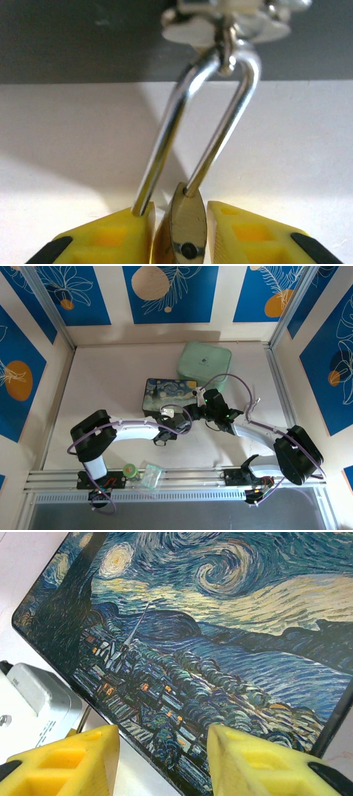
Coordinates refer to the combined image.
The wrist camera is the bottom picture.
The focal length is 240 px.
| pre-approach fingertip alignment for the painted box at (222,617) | right: 28 mm, up: 37 mm |
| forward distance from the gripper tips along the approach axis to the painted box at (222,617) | 40 mm |
